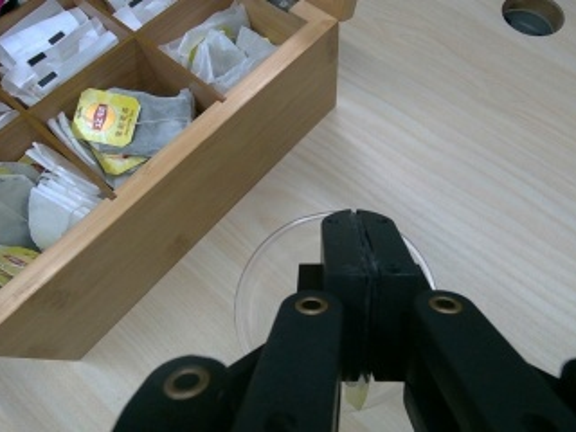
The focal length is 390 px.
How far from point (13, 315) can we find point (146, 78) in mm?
145

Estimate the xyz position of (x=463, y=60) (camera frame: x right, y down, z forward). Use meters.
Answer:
(0.135, -0.120, 0.290)

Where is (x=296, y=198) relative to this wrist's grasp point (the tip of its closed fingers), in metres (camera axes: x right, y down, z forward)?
(-0.012, -0.020, 0.146)

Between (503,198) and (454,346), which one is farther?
(503,198)

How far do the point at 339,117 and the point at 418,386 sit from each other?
0.761ft

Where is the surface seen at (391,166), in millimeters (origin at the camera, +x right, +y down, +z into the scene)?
(70, -33, 260)

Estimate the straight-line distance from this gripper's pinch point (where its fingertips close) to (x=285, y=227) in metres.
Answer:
0.137

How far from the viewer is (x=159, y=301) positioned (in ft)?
0.782

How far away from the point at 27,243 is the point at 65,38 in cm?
11.8

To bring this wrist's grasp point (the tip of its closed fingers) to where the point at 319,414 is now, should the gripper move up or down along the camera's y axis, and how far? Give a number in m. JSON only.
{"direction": "down", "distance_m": 0.017}

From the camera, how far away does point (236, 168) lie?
0.230 metres

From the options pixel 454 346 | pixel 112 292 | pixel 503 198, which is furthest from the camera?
pixel 503 198

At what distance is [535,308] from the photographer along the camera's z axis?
0.214 metres

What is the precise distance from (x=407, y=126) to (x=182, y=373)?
0.249 meters

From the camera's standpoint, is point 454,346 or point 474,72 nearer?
point 454,346

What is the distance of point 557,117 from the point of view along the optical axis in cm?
26.3

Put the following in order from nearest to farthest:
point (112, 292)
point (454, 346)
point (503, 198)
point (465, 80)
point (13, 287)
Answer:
1. point (454, 346)
2. point (13, 287)
3. point (112, 292)
4. point (503, 198)
5. point (465, 80)

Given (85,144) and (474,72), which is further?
(474,72)

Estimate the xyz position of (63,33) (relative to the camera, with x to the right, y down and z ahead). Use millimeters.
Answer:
(-133, -109, 243)

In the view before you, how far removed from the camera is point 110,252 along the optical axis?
0.622 feet

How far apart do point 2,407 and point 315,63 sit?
0.845ft

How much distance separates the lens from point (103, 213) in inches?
7.05

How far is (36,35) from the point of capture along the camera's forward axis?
24.2 centimetres

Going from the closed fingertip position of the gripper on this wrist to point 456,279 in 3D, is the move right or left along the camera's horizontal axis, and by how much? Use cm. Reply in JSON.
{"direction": "right", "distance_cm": 8.2}

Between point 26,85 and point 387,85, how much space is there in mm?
231

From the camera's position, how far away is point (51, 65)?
9.08 inches

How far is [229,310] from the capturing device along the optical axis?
0.232 m
